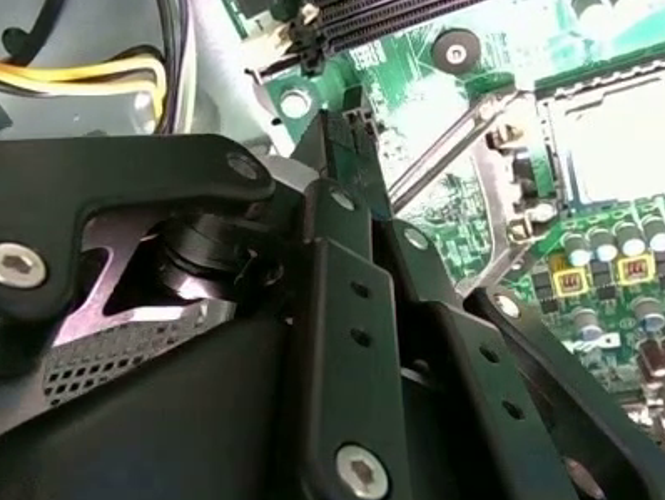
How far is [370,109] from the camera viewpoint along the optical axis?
178 mm

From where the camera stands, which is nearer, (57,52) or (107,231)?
(107,231)

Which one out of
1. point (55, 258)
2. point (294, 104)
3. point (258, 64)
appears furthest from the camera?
point (294, 104)

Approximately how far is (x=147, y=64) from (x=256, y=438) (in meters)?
0.102

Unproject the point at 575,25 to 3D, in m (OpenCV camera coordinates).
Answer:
(0.058, -0.053, 0.163)

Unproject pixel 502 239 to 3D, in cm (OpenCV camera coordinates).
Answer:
(5.2, -0.3, 21.0)

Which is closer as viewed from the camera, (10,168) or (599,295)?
(10,168)

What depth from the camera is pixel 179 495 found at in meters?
0.062

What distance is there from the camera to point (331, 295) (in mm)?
93

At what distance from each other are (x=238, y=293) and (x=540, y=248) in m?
0.124

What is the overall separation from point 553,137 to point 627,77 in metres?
0.022

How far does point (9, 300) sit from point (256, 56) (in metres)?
0.102

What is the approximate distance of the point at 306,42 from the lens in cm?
15.7

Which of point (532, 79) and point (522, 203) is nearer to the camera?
point (532, 79)

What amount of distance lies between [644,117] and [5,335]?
6.23 inches

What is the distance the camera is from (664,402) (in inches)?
9.48

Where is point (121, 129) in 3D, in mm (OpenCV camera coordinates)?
(-66, -37, 203)

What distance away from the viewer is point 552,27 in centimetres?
16.4

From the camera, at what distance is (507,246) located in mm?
212

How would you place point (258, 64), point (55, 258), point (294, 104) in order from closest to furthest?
point (55, 258) < point (258, 64) < point (294, 104)

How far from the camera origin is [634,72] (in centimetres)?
16.7

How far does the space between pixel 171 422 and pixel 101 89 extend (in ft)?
0.283

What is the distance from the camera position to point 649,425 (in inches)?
9.91
